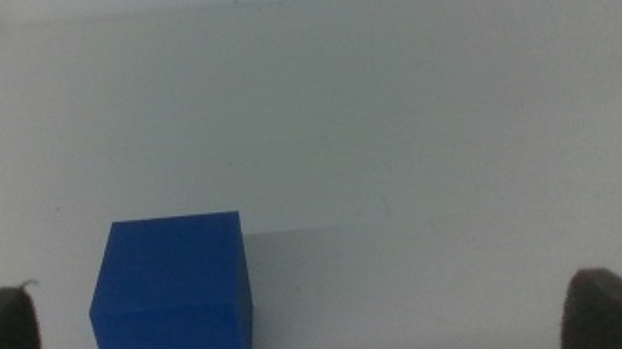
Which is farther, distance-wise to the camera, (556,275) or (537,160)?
(537,160)

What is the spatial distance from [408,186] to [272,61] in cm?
16.0

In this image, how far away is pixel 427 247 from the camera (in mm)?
383

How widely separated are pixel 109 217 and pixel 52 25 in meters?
0.253

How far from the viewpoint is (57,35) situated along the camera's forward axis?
603 millimetres

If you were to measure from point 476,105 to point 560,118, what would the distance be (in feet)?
0.146

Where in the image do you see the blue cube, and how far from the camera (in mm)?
(173,308), 288 mm

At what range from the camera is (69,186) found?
443mm

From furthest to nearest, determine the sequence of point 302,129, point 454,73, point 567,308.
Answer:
point 454,73, point 302,129, point 567,308

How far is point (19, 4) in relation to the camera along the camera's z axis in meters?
0.609

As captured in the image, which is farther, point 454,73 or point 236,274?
point 454,73

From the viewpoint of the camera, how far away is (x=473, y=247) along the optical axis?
381mm

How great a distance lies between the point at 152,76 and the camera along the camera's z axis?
0.537 m

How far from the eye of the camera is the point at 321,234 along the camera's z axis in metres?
0.396

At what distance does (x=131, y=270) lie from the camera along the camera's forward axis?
0.994 ft

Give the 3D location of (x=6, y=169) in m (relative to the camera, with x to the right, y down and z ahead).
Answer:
(-0.166, -0.003, 0.462)

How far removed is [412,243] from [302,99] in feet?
0.473

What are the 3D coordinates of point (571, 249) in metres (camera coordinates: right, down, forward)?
(0.111, 0.032, 0.377)
